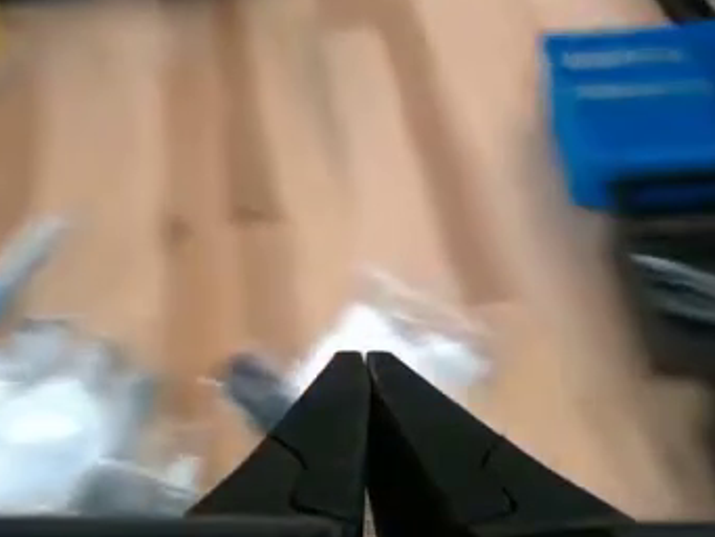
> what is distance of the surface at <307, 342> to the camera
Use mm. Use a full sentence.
Along the camera's viewing axis, the surface at <307, 342> is 386 mm out.
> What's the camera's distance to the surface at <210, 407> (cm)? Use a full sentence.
The estimated depth of the surface at <210, 407> from the camera is 36.3 cm.
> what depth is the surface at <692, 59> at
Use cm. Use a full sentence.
Measured from the camera, the surface at <692, 59> is 46.9 cm away.
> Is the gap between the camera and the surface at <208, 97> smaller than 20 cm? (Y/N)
N
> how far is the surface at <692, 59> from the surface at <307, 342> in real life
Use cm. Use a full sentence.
The vector from the surface at <307, 342> to the surface at <692, 59> has a length of 32.0 cm.
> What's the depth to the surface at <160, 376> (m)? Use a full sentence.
The surface at <160, 376> appears at a camera distance of 0.373 m.
